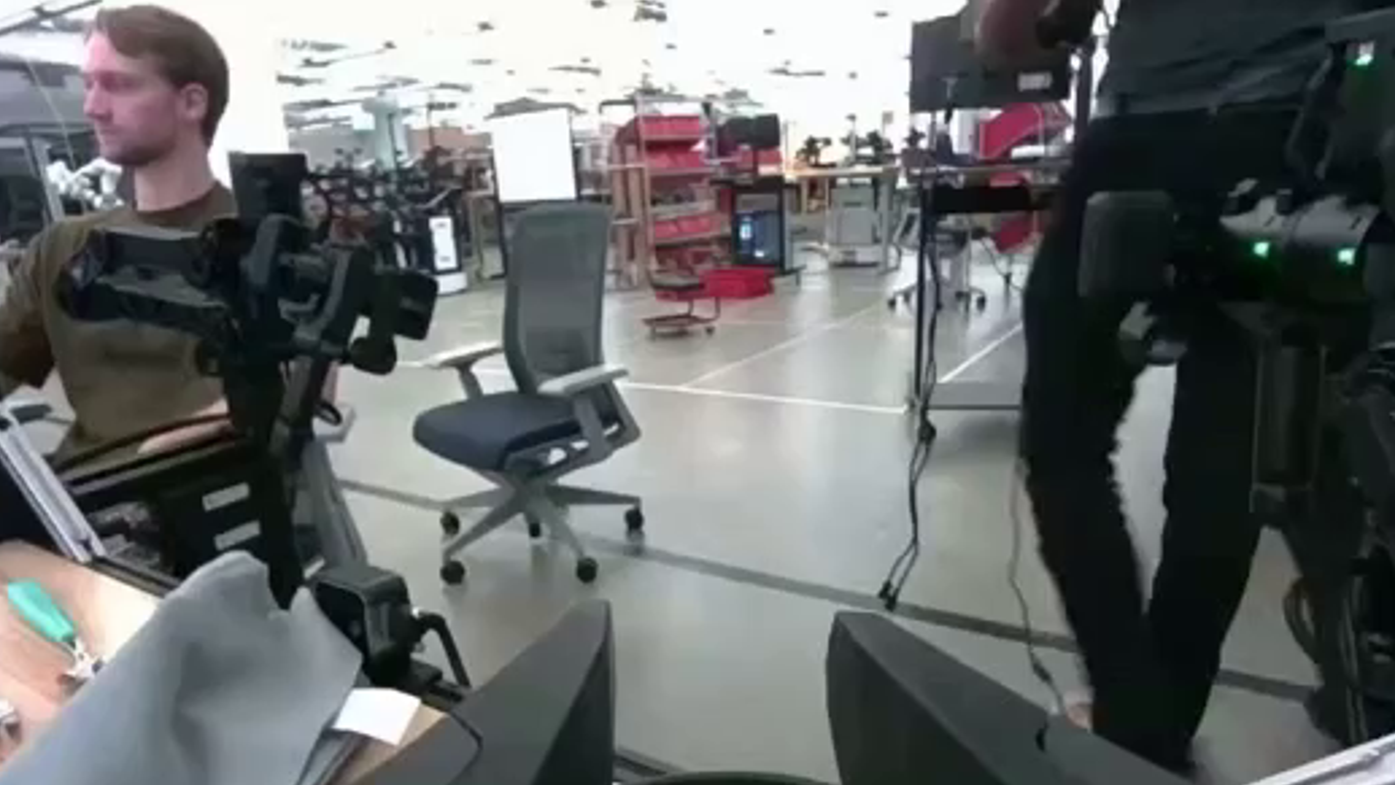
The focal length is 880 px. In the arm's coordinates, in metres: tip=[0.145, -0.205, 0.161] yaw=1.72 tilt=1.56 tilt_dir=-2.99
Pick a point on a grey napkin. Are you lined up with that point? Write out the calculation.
Grey napkin: pixel (182, 740)
Spot straight below the gripper: below the picture
Gap right in the picture ~ -0.212 m
Gap up in the picture ~ 0.209 m
Picture right, in the arm's axes = (cos(yaw), sin(yaw)) = (cos(1.72), sin(1.72)) = (-0.149, 0.989)
Picture up, in the arm's axes = (-sin(yaw), cos(yaw)) = (-0.989, -0.149)
Move = gap right * picture right + gap up * picture up = -0.212 * (-0.149, 0.989) + 0.209 * (-0.989, -0.149) = (-0.175, -0.241) m
Goal = tip + move = (0.145, -0.205) + (-0.175, -0.241) = (-0.030, -0.446) m
Distance to move = sqrt((-0.175)**2 + (-0.241)**2) = 0.298 m
Lined up (within 0.02 m)? 0.298 >= 0.02, so no
